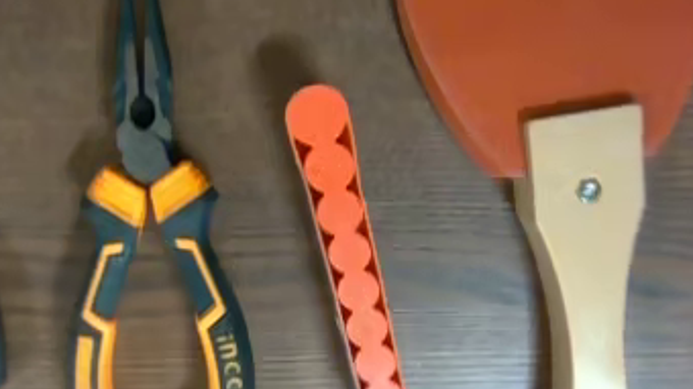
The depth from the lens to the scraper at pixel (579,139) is 0.218 m.
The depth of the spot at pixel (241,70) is 0.217 m.
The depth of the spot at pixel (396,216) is 0.230 m.
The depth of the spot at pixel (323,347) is 0.233 m.
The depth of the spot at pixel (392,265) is 0.232 m.
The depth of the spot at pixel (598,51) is 0.223 m.
